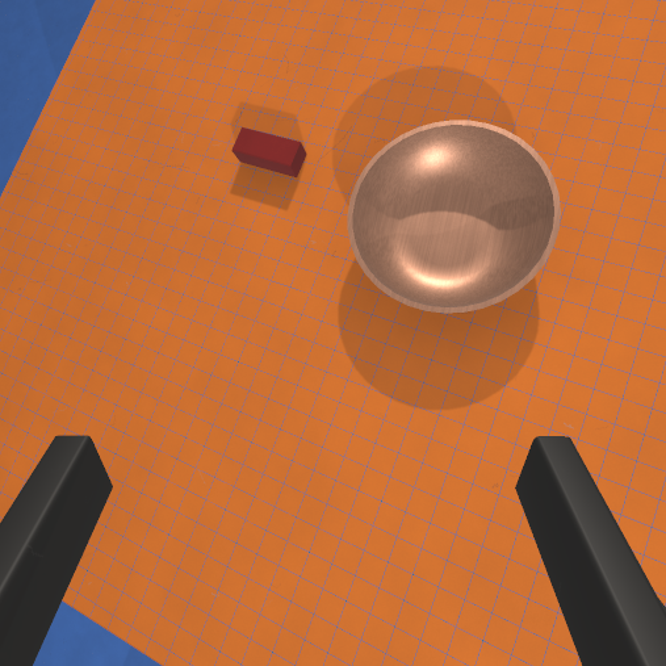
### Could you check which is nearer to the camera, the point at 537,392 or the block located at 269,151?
point at 537,392

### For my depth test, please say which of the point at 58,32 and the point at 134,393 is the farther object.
point at 58,32

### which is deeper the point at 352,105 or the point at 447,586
point at 352,105

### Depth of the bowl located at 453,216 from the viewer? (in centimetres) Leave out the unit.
27.0

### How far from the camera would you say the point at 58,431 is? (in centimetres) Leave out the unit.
30.6

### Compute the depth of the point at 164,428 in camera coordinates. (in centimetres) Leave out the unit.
29.1

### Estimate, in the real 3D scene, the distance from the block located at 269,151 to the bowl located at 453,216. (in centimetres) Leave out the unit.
12.4

